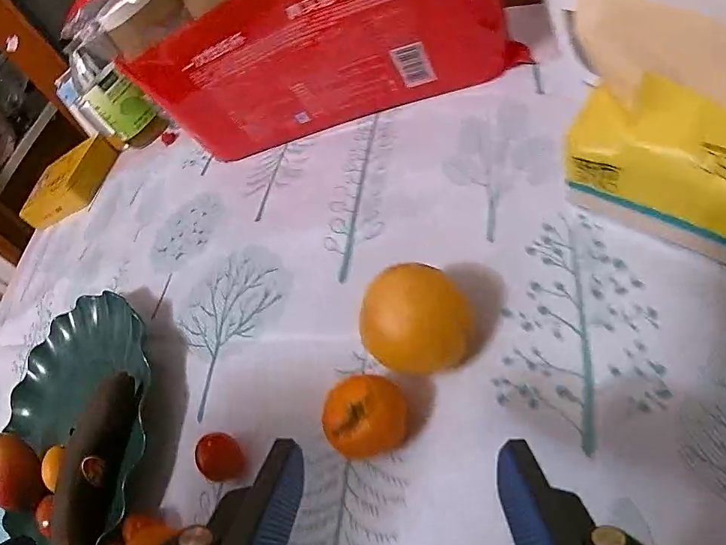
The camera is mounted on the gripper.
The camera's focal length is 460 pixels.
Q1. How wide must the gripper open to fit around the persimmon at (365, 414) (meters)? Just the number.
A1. 0.041

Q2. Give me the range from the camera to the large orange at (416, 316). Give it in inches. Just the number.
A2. 7.6

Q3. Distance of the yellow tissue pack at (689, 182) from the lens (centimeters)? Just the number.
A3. 17.1

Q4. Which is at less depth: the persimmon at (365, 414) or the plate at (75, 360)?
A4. persimmon

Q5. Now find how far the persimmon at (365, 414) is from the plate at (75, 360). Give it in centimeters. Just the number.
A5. 31.6

